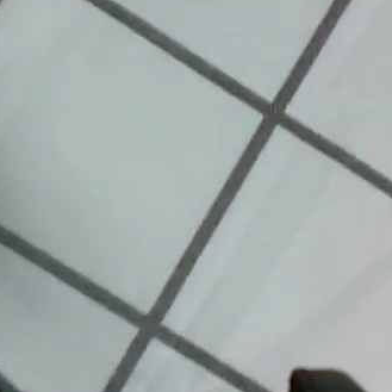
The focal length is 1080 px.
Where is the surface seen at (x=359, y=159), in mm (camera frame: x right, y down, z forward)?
(26, -6, 176)

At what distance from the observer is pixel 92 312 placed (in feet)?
0.54

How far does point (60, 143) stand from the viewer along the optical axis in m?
0.17

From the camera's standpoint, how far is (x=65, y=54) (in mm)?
166

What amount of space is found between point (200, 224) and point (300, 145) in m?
0.02

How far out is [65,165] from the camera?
165 millimetres

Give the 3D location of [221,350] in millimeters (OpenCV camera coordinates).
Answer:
(4, 24, 169)

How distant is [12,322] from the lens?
6.37 inches

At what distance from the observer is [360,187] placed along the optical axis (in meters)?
0.18

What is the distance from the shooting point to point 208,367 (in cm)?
16.9

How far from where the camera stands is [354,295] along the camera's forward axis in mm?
175

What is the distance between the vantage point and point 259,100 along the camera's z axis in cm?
17.3

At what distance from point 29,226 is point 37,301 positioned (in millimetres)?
11

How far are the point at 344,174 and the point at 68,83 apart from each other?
0.05 metres

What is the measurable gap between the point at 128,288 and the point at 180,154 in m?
0.02

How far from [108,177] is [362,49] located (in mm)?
47

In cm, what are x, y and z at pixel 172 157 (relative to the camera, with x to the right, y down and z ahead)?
(-0.4, -0.6, 16.9)
